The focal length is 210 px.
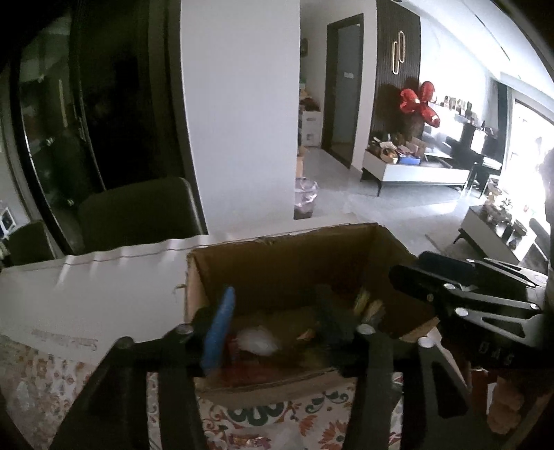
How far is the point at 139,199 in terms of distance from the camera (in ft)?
1.445

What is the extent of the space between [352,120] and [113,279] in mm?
2859

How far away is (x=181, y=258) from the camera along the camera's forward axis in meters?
0.402

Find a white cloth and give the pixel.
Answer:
[93, 287]

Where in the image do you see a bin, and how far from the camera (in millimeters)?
[305,197], 1573 millimeters

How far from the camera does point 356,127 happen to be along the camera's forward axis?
2.138 metres

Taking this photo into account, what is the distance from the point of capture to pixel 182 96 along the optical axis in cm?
81.2

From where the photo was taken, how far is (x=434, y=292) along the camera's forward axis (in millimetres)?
89

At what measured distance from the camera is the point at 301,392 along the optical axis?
168 mm

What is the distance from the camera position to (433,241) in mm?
1508

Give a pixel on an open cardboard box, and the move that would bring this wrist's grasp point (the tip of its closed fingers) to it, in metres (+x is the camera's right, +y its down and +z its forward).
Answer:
(287, 256), offset (0.015, -0.011, 0.112)

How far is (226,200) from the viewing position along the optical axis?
1275mm

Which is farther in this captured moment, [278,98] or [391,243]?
[278,98]

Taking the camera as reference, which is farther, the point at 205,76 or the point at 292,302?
the point at 205,76

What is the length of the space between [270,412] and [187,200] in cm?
44.6

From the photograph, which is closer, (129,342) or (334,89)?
(129,342)

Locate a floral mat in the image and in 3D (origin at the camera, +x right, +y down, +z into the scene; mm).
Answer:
[262,418], at (-14, 229, 192)

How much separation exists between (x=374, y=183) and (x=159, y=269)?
96.09 inches

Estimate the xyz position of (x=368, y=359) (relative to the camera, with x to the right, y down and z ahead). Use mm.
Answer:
(34, 44, 62)

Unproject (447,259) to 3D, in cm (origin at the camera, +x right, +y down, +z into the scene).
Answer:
(12.9, 1.8, 11.9)

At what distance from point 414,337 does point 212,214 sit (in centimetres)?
130.2
